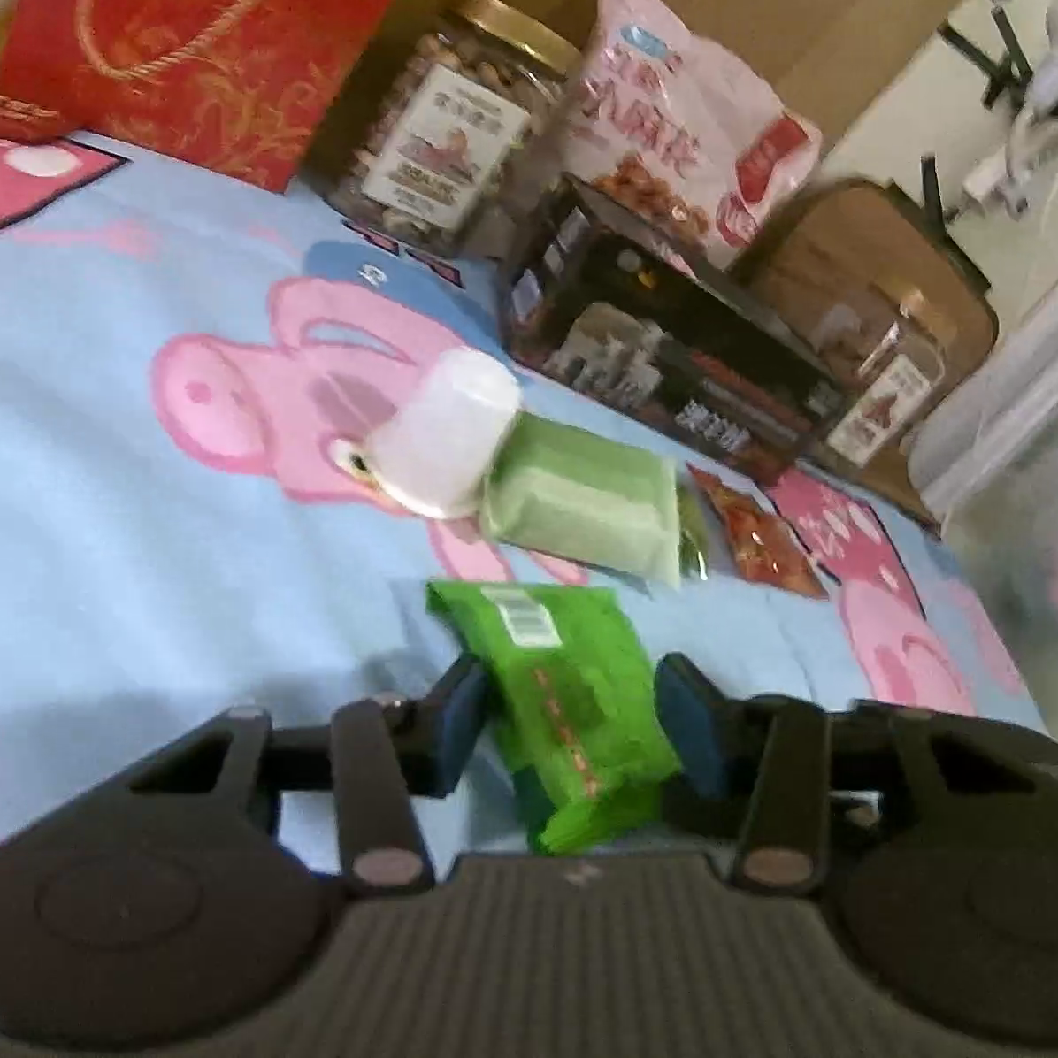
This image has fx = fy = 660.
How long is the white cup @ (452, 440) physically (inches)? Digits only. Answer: 2.1
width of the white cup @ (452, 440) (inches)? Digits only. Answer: 1.3
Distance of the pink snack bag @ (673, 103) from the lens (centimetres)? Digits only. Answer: 38.0
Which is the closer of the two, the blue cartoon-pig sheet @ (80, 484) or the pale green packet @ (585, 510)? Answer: blue cartoon-pig sheet
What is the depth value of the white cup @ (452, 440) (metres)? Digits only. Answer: 0.193
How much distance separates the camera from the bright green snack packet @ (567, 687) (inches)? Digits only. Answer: 6.2
